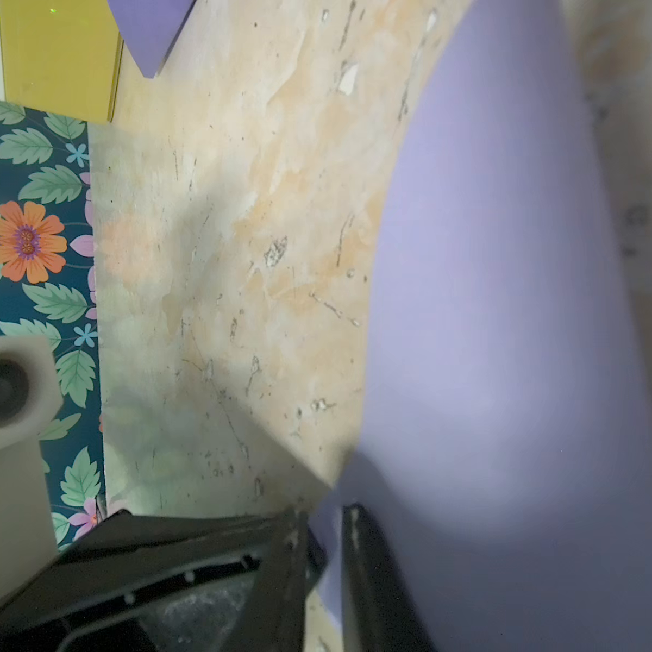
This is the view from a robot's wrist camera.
Seen from the camera, the purple paper at x=146, y=39 lies at a depth of 19 cm.
In the end effector frame, the vertical misalignment between the approach axis and the purple paper at x=146, y=39 is 12 cm up.
The horizontal offset in the image from the tool tip to the purple paper at x=146, y=39 is 9 cm to the left.
